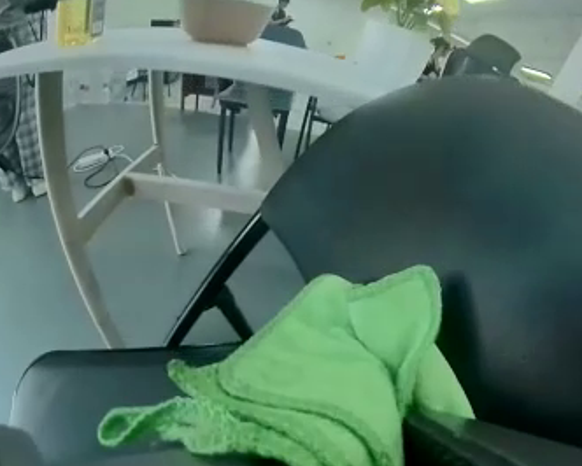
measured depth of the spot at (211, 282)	317 mm
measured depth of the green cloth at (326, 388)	90 mm
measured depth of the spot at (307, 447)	85 mm
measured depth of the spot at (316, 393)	91 mm
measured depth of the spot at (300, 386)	93 mm
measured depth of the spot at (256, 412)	97 mm
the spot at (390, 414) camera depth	81 mm
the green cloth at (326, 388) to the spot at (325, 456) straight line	29 mm
